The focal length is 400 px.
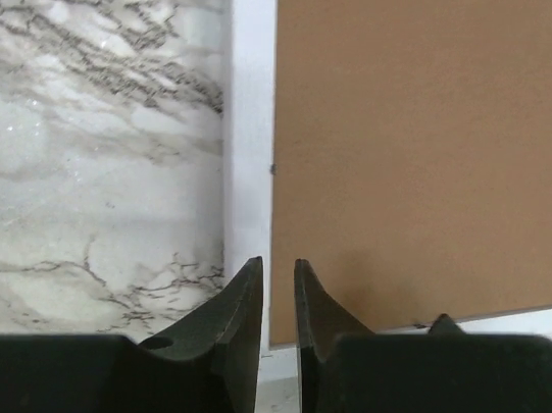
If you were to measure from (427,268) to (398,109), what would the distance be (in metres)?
0.087

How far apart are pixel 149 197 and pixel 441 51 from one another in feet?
0.506

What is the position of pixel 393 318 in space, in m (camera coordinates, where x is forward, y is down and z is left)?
(0.215, 0.062, -0.064)

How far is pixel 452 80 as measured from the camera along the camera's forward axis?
0.619 feet

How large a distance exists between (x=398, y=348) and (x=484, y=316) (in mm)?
236

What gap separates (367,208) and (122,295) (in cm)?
13.0

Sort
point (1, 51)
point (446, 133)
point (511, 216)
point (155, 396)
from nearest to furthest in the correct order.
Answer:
1. point (155, 396)
2. point (1, 51)
3. point (446, 133)
4. point (511, 216)

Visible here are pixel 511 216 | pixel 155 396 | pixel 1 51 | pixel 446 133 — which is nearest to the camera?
pixel 155 396

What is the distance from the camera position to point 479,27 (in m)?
0.187

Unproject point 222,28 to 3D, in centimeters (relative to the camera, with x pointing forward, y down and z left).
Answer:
(18.4, -8.1, 2.4)

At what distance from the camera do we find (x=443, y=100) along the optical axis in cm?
19.0

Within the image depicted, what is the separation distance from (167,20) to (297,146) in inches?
3.10

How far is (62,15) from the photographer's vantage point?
168 millimetres

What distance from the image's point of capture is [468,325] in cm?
23.1

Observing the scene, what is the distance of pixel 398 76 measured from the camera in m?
0.181

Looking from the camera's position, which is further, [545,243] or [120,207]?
[545,243]

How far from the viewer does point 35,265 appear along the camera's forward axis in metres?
0.190

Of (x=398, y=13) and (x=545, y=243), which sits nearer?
(x=398, y=13)

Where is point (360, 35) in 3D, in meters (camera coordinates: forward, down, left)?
(0.173, -0.074, -0.037)

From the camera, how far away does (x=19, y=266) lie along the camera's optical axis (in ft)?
0.618

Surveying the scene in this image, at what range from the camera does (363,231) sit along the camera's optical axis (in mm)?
196

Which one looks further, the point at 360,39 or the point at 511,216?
the point at 511,216

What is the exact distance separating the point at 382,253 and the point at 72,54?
6.59 inches
